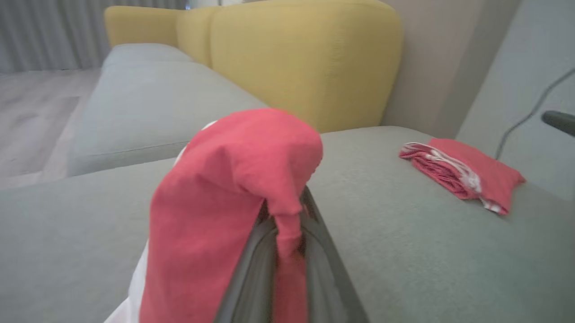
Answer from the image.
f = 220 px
- the spot at [443, 49] camera distance: 61.3 cm
- the spot at [521, 26] or the spot at [149, 185] nearer camera: the spot at [149, 185]
- the spot at [462, 29] depth from viewpoint: 56.3 cm
- depth order the spot at [316, 115] vs the spot at [71, 78] - farther: the spot at [71, 78]
